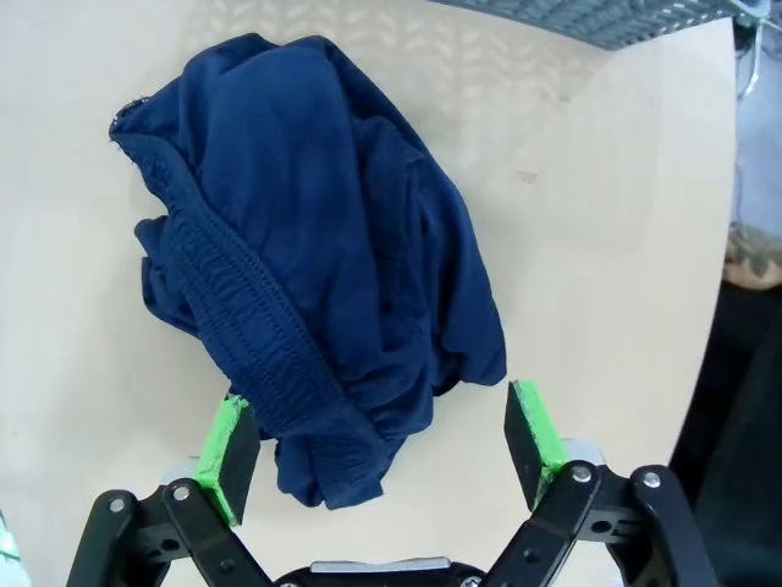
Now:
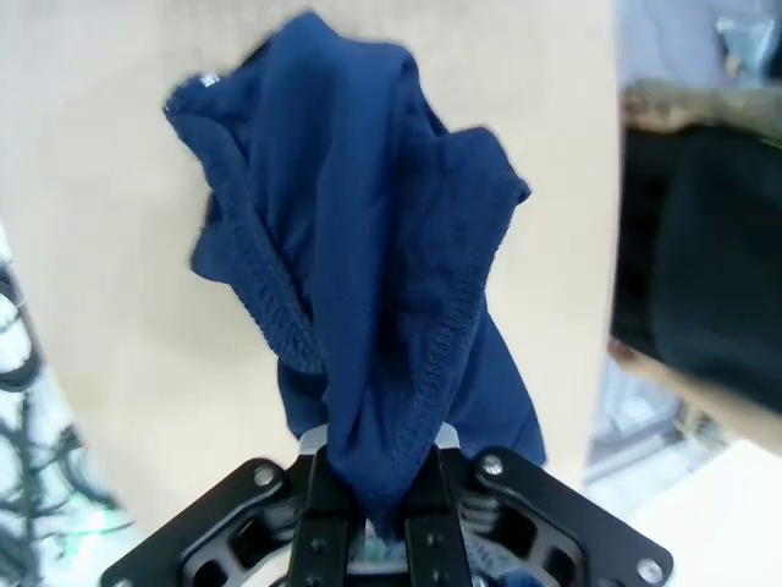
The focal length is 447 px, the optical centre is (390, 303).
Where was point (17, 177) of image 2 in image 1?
out of view
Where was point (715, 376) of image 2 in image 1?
out of view
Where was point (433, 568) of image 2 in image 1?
on the gripper
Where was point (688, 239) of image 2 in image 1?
[763, 425]
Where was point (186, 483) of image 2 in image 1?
hidden
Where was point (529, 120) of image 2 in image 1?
[625, 246]
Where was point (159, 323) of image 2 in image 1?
[87, 382]
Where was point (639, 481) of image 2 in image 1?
out of view
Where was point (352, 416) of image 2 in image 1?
on the gripper
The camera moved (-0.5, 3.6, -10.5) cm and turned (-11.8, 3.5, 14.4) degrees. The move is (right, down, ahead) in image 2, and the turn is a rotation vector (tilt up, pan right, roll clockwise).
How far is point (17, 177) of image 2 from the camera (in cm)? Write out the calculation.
In image 1: out of view, so can't triangulate
Depth ≈ 27.1 cm
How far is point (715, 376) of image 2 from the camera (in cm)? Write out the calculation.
In image 1: out of view, so can't triangulate
Depth ≈ 47.0 cm
